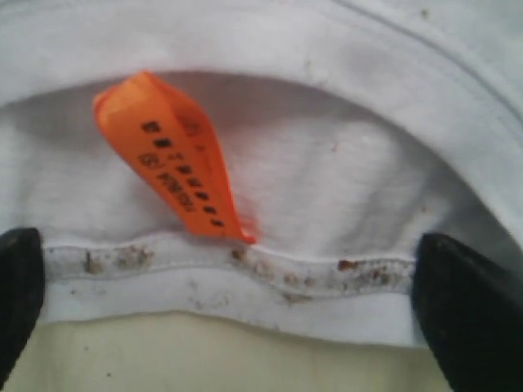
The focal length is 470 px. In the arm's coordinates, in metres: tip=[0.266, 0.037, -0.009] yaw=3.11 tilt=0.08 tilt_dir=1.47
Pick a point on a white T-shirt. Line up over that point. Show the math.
White T-shirt: at (358, 64)
Going straight down, the gripper lands at: (235, 265)
Gap right in the image ≈ 0.021 m
Gap up in the image ≈ 0.055 m
Image right, in the arm's axes = (cos(yaw), sin(yaw)) = (cos(3.11), sin(3.11)) = (-1.000, 0.032)
Image up, in the arm's axes = (-sin(yaw), cos(yaw)) = (-0.032, -1.000)
Move = gap right × image right + gap up × image up = 0.021 × (-1.000, 0.032) + 0.055 × (-0.032, -1.000) = (-0.023, -0.054) m
Goal = tip + move = (0.266, 0.037) + (-0.023, -0.054) = (0.243, -0.017) m
Length of the move = √((-0.023)² + (-0.054)²) = 0.059 m
Lined up already (within 0.02 m)? 0.059 ≥ 0.02, so no
